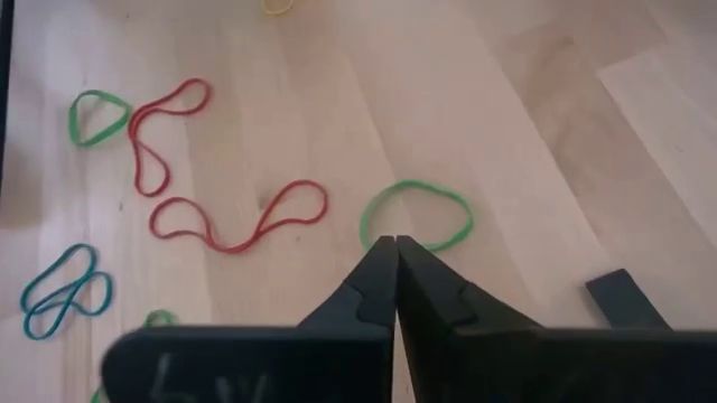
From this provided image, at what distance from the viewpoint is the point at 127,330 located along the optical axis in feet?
0.801

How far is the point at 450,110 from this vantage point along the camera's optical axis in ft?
0.794

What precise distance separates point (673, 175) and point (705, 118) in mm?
40

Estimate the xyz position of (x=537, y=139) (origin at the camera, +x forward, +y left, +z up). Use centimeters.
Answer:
(22.3, -11.1, 3.7)

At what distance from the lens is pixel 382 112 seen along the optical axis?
0.831ft

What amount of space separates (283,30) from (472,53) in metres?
0.152

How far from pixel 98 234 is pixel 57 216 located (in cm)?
4.7

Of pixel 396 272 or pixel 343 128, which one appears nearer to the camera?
pixel 396 272

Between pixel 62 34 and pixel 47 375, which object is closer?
pixel 47 375

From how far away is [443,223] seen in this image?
21.9 centimetres

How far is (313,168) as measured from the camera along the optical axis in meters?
0.251

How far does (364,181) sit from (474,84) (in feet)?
0.325

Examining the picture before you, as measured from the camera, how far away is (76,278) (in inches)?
10.51

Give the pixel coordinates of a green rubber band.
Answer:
(417, 213)

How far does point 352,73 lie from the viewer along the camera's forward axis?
269 millimetres

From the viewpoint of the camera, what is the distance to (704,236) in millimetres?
187

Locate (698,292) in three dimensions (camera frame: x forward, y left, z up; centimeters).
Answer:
(18.0, -17.0, -4.6)

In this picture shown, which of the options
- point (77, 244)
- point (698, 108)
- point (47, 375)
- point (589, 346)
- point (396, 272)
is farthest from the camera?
point (77, 244)
